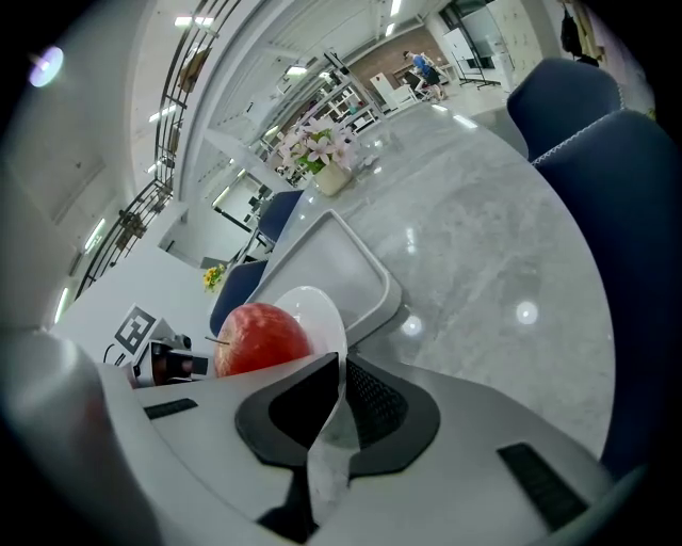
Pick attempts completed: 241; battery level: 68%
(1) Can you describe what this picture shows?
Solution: A wide-angle view from a gripper holding a white utensil over a grey marbled table, in a large bright room with other furniture and a person in the background.
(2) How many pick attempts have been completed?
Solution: 241 pick attempts have been completed.
(3) Compare pixel x=441, y=231 with the apple at x=261, y=336: which one is closer to the camera? Return JSON.
Solution: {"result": "apple at x=261, y=336"}
(4) the depth at pixel x=460, y=224 in centimetres? Return JSON.
Solution: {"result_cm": 15.5}
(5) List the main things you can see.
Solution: Apple, tray, white utensil, gripper, table, chairs, vase of flowers, person, railing, ceiling lights.
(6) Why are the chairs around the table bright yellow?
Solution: They aren't; they're dark blue.
